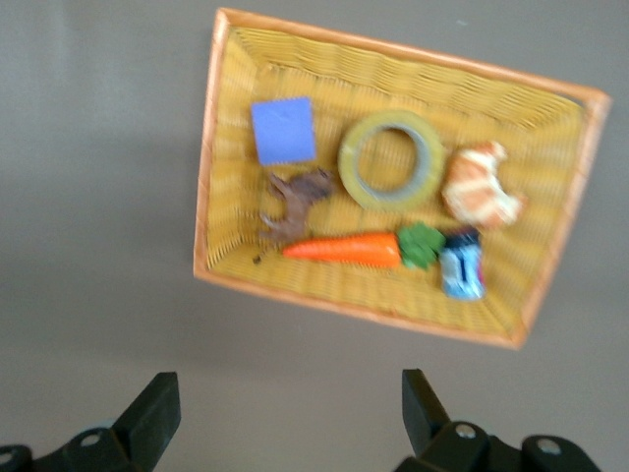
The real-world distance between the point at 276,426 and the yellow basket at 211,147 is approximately 0.407 metres.
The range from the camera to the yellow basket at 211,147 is 0.397 metres.
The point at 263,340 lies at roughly 0.523 metres from the camera.
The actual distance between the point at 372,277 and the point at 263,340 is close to 0.175 metres.
